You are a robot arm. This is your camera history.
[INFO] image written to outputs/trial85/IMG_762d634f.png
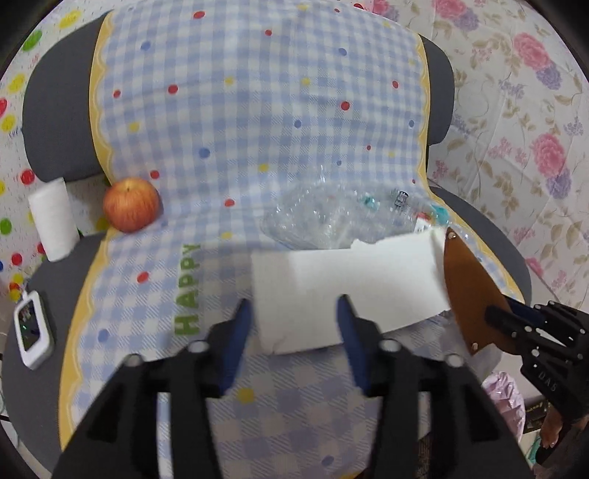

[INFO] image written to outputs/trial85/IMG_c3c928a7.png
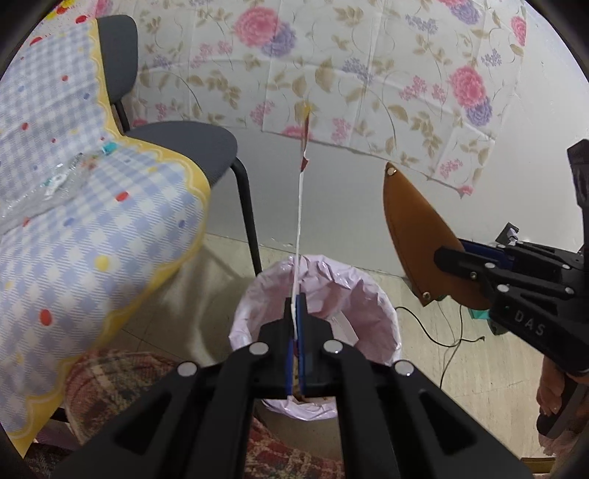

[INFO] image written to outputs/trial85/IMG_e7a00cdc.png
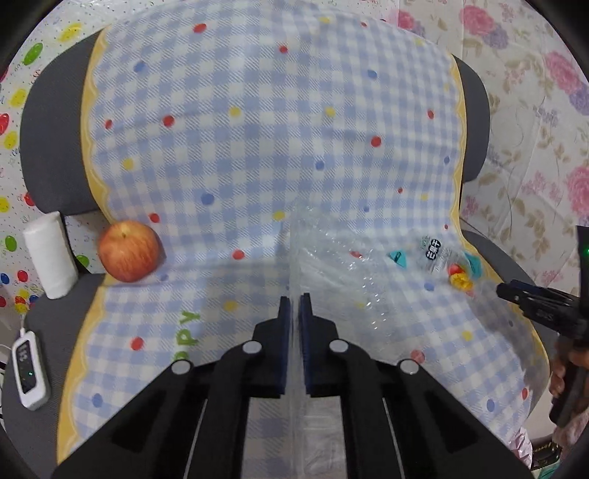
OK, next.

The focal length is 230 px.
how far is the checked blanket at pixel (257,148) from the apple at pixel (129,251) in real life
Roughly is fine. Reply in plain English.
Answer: The segment joining the apple at pixel (129,251) and the checked blanket at pixel (257,148) has a length of 186 millimetres.
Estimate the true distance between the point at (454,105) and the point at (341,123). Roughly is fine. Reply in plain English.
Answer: Measured in 3D, the distance from the point at (454,105) to the point at (341,123) is 244 millimetres.
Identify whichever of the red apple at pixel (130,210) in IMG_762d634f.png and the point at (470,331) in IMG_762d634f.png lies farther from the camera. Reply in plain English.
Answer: Of the red apple at pixel (130,210) in IMG_762d634f.png and the point at (470,331) in IMG_762d634f.png, the camera is farther from the red apple at pixel (130,210) in IMG_762d634f.png.
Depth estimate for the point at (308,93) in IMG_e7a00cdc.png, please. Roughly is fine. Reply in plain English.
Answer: The distance from the camera to the point at (308,93) in IMG_e7a00cdc.png is 209 millimetres.
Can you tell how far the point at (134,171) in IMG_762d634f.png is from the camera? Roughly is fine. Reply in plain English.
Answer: In camera coordinates, the point at (134,171) in IMG_762d634f.png has a depth of 253 millimetres.
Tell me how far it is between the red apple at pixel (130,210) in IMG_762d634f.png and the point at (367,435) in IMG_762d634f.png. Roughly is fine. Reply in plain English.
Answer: The actual distance between the red apple at pixel (130,210) in IMG_762d634f.png and the point at (367,435) in IMG_762d634f.png is close to 337 millimetres.
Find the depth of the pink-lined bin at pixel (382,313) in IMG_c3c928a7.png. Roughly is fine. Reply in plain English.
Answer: The range from the camera to the pink-lined bin at pixel (382,313) in IMG_c3c928a7.png is 375 millimetres.
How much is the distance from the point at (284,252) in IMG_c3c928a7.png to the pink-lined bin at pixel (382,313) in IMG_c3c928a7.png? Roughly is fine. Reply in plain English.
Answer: The pink-lined bin at pixel (382,313) in IMG_c3c928a7.png lies at a distance from the point at (284,252) in IMG_c3c928a7.png of about 484 millimetres.
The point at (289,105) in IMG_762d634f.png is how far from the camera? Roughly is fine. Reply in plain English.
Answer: The point at (289,105) in IMG_762d634f.png is at a depth of 266 millimetres.
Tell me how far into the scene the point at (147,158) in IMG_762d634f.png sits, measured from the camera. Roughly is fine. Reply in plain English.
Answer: Measured from the camera, the point at (147,158) in IMG_762d634f.png is 247 millimetres away.
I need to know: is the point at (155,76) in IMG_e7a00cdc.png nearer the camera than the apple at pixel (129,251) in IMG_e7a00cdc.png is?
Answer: Yes
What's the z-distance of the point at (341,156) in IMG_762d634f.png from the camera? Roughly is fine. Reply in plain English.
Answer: The distance from the camera to the point at (341,156) in IMG_762d634f.png is 351 millimetres.
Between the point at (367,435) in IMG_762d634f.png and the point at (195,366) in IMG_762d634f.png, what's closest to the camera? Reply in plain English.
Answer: The nearer to the camera, of the point at (367,435) in IMG_762d634f.png and the point at (195,366) in IMG_762d634f.png, is the point at (195,366) in IMG_762d634f.png.
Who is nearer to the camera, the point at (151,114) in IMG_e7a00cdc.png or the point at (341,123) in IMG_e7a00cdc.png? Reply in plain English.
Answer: Measured from the camera, the closer of the point at (151,114) in IMG_e7a00cdc.png and the point at (341,123) in IMG_e7a00cdc.png is the point at (151,114) in IMG_e7a00cdc.png.
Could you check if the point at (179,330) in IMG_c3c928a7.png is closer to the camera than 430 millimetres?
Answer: No
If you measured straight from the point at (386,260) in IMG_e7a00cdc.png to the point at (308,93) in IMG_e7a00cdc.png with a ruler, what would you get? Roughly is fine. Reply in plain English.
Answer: The point at (308,93) in IMG_e7a00cdc.png lies at a distance from the point at (386,260) in IMG_e7a00cdc.png of about 227 millimetres.
